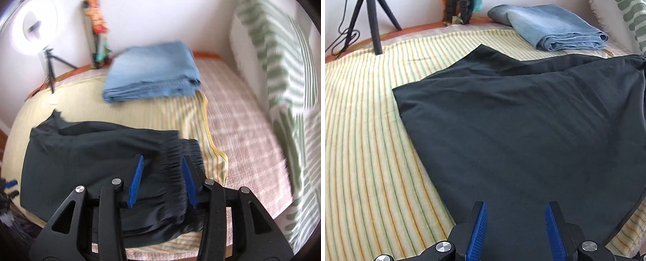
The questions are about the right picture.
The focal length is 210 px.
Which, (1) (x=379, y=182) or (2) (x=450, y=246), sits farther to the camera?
(1) (x=379, y=182)

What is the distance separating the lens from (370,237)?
0.449ft

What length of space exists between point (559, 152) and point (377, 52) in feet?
1.279

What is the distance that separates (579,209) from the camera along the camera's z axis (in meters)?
0.162

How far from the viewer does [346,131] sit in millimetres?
217

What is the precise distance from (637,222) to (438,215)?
18.3 centimetres

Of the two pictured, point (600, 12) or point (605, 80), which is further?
point (600, 12)

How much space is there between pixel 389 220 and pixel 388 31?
512 mm

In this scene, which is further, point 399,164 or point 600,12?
point 600,12

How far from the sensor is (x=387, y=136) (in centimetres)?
21.5

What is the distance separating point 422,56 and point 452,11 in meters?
0.226

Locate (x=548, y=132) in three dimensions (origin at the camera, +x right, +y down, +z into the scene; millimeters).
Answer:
(72, 2, 229)

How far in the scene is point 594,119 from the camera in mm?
240

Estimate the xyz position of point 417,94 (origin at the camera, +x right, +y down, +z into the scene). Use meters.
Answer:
(-0.084, -0.045, 0.244)

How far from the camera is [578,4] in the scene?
0.693 m

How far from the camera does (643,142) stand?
205 mm

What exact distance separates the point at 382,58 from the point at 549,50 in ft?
1.123

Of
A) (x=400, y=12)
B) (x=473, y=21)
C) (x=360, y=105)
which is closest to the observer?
(x=360, y=105)

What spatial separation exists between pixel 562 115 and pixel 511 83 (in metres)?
0.078

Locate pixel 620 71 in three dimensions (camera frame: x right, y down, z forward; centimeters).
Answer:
(23.1, -11.0, 29.5)

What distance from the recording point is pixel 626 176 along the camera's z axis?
185 mm

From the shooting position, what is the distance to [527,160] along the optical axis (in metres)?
0.205

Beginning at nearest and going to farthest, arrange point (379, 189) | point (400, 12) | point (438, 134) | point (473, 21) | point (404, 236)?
point (404, 236)
point (379, 189)
point (438, 134)
point (400, 12)
point (473, 21)
